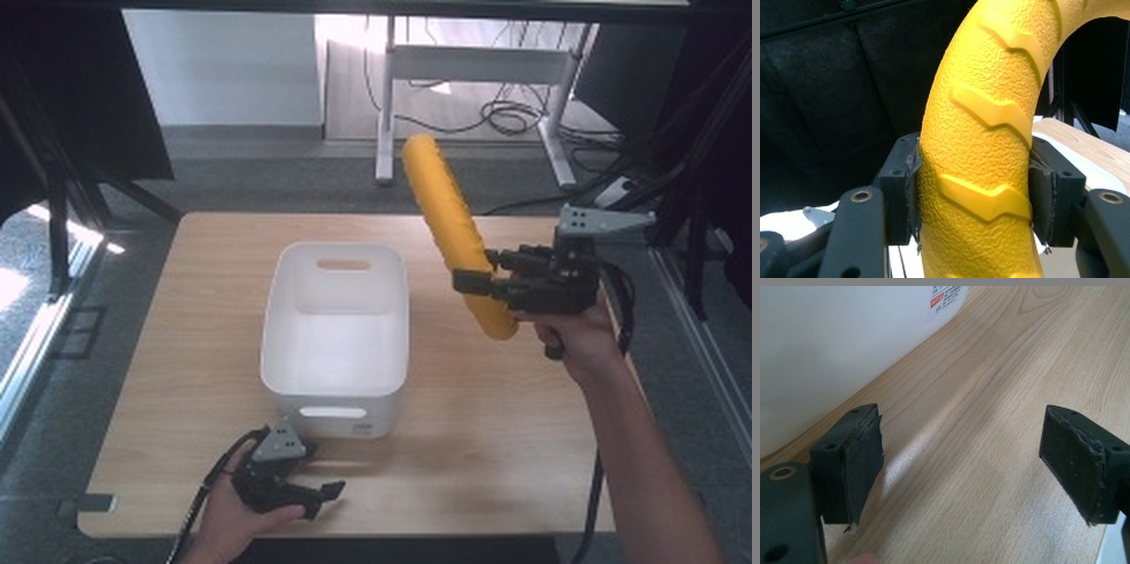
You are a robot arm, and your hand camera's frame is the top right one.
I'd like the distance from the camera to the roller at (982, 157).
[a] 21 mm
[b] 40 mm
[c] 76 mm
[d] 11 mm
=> c
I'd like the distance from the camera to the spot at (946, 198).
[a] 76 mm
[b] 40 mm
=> a
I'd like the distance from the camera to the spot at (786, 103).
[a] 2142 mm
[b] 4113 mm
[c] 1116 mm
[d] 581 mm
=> c
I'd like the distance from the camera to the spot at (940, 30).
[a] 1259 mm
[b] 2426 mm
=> a
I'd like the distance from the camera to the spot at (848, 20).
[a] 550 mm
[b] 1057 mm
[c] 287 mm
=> b
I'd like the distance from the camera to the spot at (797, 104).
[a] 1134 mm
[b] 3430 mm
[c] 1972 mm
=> a
